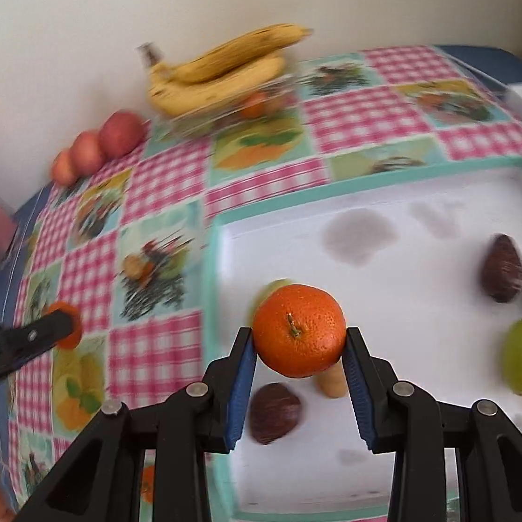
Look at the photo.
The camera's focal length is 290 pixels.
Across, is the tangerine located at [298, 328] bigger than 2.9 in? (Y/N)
N.

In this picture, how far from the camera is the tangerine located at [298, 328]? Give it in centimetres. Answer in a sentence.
From the lens, the tangerine located at [298, 328] is about 10.0 cm away.

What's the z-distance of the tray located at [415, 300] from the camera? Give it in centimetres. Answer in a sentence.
The z-distance from the camera to the tray located at [415, 300] is 19.0 cm.

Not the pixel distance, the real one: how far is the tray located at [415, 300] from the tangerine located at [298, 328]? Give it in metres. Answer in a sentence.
Going straight from the tray located at [415, 300] to the tangerine located at [298, 328] covers 0.123 m.

